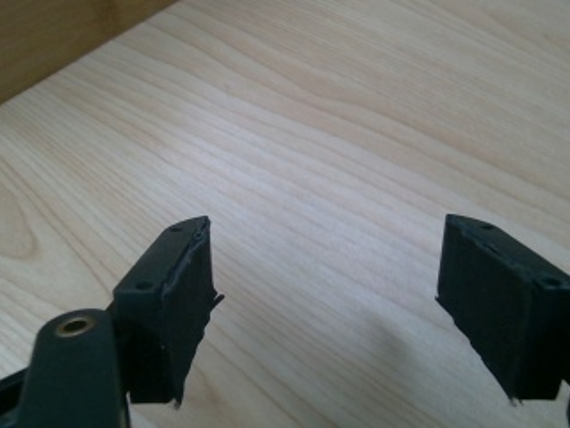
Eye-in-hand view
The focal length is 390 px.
Query: Find the depth of the point at (98, 25). (Unit: cm)
Result: 18.4 centimetres
Query: How much distance lies between the point at (34, 204) and the point at (421, 75), point to point? (Unit: cm)
Result: 17.3 centimetres
Query: At what distance from the camera does the box near (4, 45) appear? (Unit: cm)
Result: 15.7 centimetres
Query: Out of the point at (84, 36) and the point at (34, 204), which is closer in?
Result: The point at (34, 204)
Query: Which is closer: the point at (561, 154), the point at (421, 75)?
Result: The point at (561, 154)
